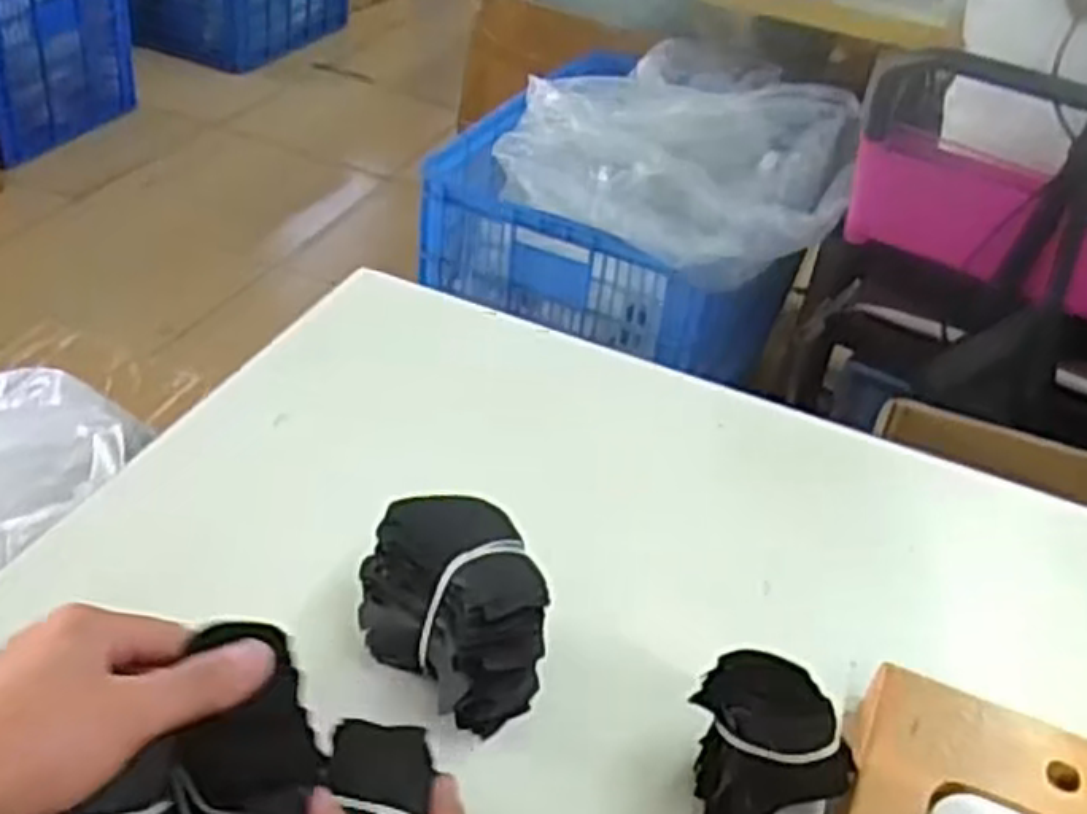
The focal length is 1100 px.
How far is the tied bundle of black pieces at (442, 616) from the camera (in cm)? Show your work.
Endpoints: (479, 498), (481, 738)
True size ≈ 10.9 cm
Size in the image = √((481 - 479)² + (738 - 498)²) = 240 px
Depth = focal length × true size / size in the image = 1100 × 10.9 / 240 = 50.0 cm
